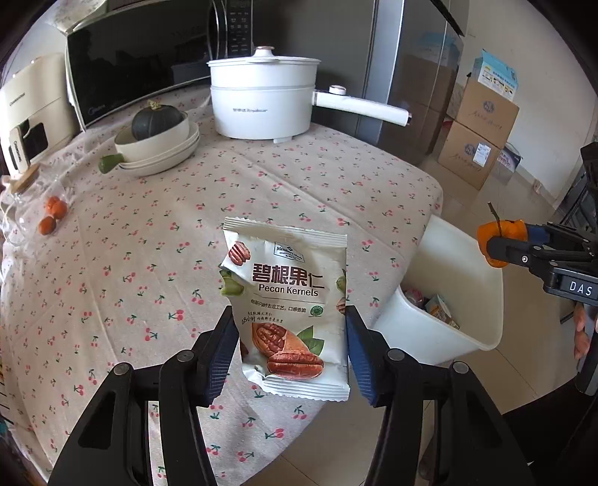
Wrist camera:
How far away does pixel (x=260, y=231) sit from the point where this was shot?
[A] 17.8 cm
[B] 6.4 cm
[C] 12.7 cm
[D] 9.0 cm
C
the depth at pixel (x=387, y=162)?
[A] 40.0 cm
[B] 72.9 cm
A
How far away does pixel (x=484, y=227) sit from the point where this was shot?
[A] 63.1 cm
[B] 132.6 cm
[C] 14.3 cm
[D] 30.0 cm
C
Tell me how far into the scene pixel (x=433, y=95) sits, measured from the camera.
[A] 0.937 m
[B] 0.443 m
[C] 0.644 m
C
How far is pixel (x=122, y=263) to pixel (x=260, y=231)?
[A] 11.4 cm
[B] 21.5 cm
B
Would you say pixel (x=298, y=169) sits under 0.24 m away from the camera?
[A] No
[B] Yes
A
